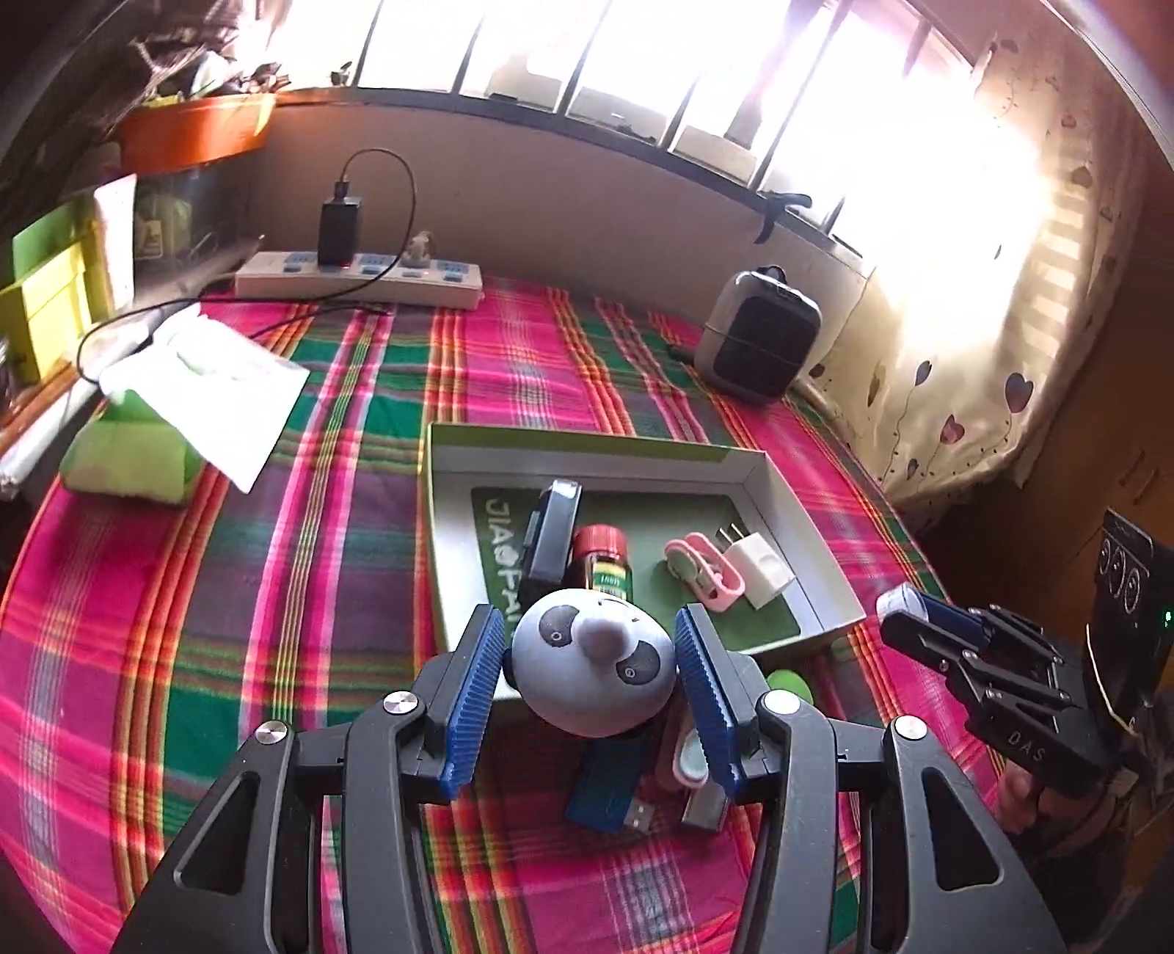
- How long does the pink clip at (695, 561) measure from end to end?
- 0.049 metres
- depth of the pink clip at (695, 561)
- 0.247 metres
- Would you say the pink clip at (695, 561) is wider than 0.05 metres? True or false?
- false
- I'd like the distance from the camera to the white panda-face toy at (593, 660).
- 0.105 metres
